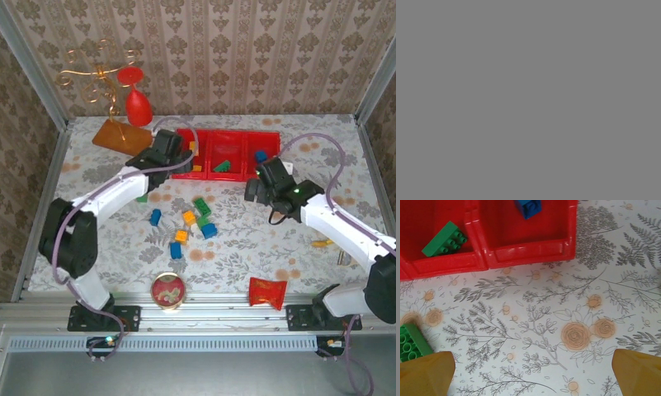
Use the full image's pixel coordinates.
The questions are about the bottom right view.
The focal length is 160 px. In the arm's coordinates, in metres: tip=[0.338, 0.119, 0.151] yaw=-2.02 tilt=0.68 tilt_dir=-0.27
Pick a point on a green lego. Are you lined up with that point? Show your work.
Green lego: at (412, 343)
Where the gripper would land if lowered straight down: (546, 344)
Offset right in the image ≈ -0.195 m
Offset up in the image ≈ 0.004 m
Image right, in the arm's axes = (cos(yaw), sin(yaw)) = (cos(-2.02), sin(-2.02)) = (-0.434, -0.901)
Image up, in the arm's axes = (-sin(yaw), cos(yaw)) = (0.901, -0.434)
Move = offset right × image right + offset up × image up = -0.195 × (-0.434, -0.901) + 0.004 × (0.901, -0.434) = (0.088, 0.174) m
Goal = tip + move = (0.338, 0.119) + (0.088, 0.174) = (0.426, 0.293) m
Distance to move = √(0.088² + 0.174²) = 0.195 m
Lined up (within 0.02 m)? 0.195 ≥ 0.02, so no
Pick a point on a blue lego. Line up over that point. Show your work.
Blue lego: at (528, 207)
Where the gripper would land if lowered straight down: (546, 344)
Offset right in the image ≈ -0.019 m
Offset up in the image ≈ 0.205 m
Image right, in the arm's axes = (cos(yaw), sin(yaw)) = (cos(-2.02), sin(-2.02)) = (-0.434, -0.901)
Image up, in the arm's axes = (-sin(yaw), cos(yaw)) = (0.901, -0.434)
Move = offset right × image right + offset up × image up = -0.019 × (-0.434, -0.901) + 0.205 × (0.901, -0.434) = (0.193, -0.072) m
Goal = tip + move = (0.338, 0.119) + (0.193, -0.072) = (0.531, 0.047) m
Distance to move = √(0.193² + (-0.072)²) = 0.206 m
Already lined up (within 0.02 m)? 0.206 ≥ 0.02, so no
